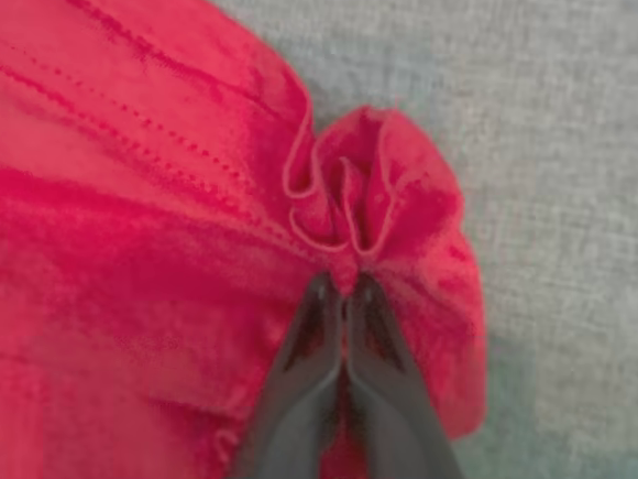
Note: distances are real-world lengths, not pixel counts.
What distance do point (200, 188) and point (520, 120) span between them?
0.051 meters

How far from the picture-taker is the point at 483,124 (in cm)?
8.2

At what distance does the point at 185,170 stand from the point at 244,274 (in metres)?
0.020

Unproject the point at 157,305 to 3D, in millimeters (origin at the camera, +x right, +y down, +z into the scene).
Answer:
(-28, 12, 94)

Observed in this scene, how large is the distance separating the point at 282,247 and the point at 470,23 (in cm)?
4.5

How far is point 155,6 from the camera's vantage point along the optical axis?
0.267ft

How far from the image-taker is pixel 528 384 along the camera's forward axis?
0.087 metres

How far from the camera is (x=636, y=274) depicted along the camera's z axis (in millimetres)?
84

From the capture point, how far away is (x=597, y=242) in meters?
0.083

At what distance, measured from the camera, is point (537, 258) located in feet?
0.276

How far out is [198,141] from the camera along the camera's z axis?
8.5 cm

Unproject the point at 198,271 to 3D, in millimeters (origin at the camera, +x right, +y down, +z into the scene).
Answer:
(-20, 6, 91)

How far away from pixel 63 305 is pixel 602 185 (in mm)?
91

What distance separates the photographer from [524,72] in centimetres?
8.0

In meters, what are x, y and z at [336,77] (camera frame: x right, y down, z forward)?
(0.003, -0.024, 0.081)

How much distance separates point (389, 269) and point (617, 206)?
3.6 cm

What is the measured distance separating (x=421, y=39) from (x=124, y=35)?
0.046m

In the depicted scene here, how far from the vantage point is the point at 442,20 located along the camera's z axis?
8.0cm
